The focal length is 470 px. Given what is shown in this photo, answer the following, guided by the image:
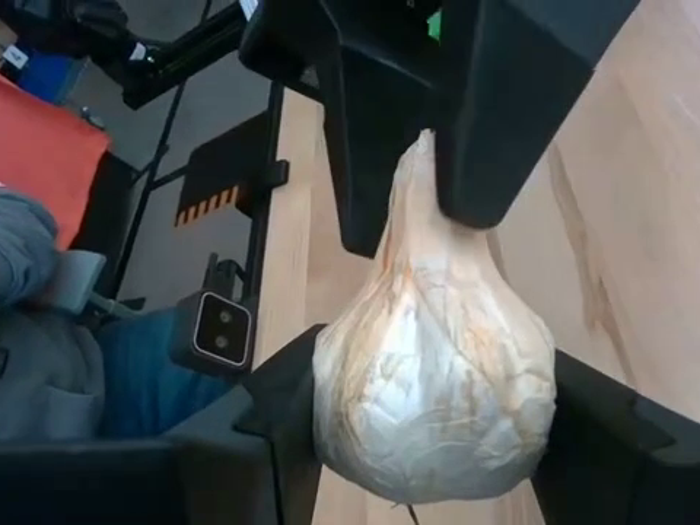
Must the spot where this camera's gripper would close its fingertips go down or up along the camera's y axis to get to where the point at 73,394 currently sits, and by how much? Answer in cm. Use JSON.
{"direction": "down", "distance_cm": 17.2}

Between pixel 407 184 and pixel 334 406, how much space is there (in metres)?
0.042

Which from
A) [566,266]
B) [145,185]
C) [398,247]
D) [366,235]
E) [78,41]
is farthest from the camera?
[145,185]

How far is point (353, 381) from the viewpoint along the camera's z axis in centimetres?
7.6

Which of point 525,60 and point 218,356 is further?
point 218,356

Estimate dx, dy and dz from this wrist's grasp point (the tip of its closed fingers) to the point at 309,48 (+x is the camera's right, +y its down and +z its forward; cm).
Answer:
(-2.9, -8.0, 2.7)

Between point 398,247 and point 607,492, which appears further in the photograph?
point 398,247

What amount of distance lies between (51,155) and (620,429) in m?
2.539

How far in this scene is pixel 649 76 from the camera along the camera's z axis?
0.271 m

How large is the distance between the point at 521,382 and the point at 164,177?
2548 mm

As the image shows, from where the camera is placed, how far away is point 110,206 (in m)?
2.343

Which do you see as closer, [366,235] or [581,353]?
[366,235]

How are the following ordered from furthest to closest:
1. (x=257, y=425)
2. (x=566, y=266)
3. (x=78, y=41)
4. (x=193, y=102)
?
1. (x=193, y=102)
2. (x=78, y=41)
3. (x=566, y=266)
4. (x=257, y=425)

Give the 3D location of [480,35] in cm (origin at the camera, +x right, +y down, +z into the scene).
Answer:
(2.2, -3.7, 7.6)

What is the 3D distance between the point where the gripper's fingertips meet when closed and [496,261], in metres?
0.176

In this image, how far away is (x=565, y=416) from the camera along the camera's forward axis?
0.074 m

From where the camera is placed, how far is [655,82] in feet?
0.877

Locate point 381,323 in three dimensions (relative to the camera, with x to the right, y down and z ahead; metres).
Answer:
(0.005, 0.010, 0.079)

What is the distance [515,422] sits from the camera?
7.1cm

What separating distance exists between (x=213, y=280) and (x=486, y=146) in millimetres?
290

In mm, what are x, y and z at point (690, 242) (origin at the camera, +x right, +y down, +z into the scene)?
(165, -10, 217)

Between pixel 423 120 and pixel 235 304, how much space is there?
0.244 m

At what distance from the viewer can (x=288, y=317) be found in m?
0.339

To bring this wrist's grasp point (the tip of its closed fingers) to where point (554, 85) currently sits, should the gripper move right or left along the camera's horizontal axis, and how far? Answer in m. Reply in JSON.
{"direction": "right", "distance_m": 0.019}

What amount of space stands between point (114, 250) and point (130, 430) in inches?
68.92

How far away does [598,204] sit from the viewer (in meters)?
0.252

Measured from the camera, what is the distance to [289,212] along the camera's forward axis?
15.51 inches
